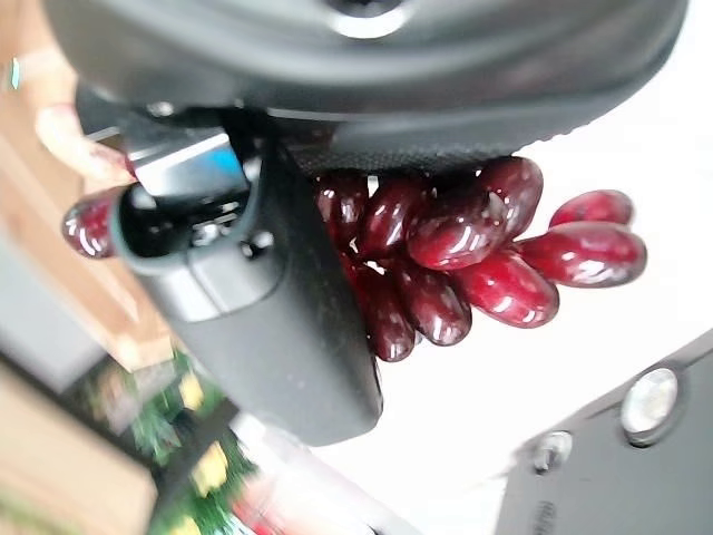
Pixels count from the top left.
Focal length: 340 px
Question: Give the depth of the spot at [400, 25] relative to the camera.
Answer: 40 millimeters

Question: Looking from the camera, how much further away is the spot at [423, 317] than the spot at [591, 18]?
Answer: 53 millimeters

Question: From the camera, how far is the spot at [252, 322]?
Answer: 60 millimeters

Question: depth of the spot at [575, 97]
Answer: 52 millimeters

